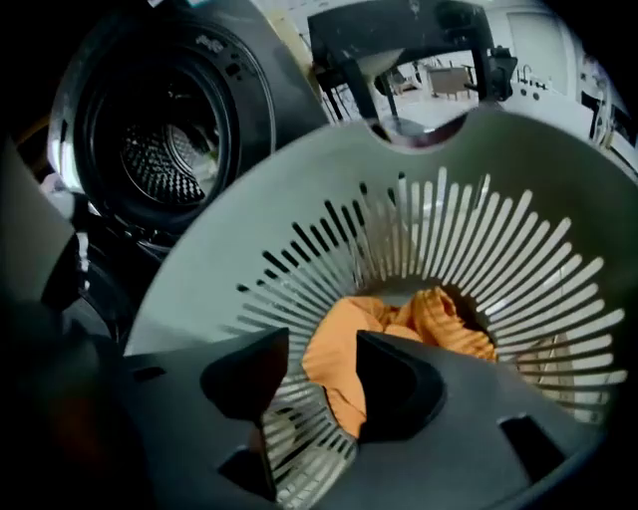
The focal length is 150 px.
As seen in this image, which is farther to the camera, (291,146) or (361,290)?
(361,290)

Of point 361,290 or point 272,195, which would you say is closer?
point 272,195

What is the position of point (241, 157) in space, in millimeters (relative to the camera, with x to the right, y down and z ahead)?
(-140, -169, 216)

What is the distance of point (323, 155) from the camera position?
0.116m

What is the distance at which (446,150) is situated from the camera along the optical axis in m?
0.091

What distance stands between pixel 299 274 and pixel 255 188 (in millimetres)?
107

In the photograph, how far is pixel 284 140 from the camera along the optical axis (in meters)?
0.207

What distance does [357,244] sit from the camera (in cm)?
19.6

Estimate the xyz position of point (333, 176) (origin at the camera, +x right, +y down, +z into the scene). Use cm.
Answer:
(1.0, -7.3, 13.1)

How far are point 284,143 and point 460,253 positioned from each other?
1.000 ft

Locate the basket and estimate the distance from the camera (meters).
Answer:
(399, 230), 0.177 meters

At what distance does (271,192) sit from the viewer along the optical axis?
0.119 m

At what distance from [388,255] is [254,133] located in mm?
288

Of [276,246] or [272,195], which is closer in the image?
[272,195]

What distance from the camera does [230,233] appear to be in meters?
0.114

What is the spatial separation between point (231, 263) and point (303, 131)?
231 millimetres

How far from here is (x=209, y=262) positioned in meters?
0.111

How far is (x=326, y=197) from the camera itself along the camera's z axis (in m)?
0.142

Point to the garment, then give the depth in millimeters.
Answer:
[428, 313], 157 millimeters
